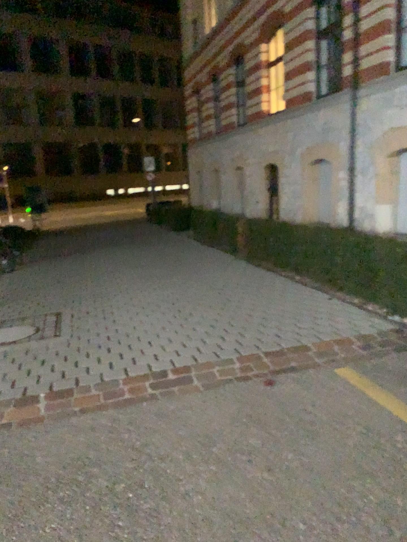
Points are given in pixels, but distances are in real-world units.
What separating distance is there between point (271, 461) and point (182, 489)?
1.68ft

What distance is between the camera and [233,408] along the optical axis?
9.96 feet

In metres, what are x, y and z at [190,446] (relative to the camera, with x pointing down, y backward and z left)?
(1.08, -2.62, 0.07)

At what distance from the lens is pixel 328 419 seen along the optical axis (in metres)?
2.81

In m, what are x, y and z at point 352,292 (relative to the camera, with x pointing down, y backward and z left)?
(0.31, -4.99, -1.68)

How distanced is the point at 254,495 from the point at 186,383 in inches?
54.7

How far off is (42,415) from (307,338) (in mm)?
2349

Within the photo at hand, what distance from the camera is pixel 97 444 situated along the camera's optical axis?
8.98 feet

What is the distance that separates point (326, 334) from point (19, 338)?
3.17 m

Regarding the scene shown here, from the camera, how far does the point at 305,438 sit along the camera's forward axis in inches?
103

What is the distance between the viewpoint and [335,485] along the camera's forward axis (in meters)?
2.21

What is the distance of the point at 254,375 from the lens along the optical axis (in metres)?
3.54

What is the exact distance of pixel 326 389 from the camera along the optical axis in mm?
3203

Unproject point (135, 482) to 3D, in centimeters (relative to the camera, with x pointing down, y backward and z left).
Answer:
(115, -234, 35)

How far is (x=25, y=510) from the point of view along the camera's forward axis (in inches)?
87.1

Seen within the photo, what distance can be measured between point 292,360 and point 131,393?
136 cm

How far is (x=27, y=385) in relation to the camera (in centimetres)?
364
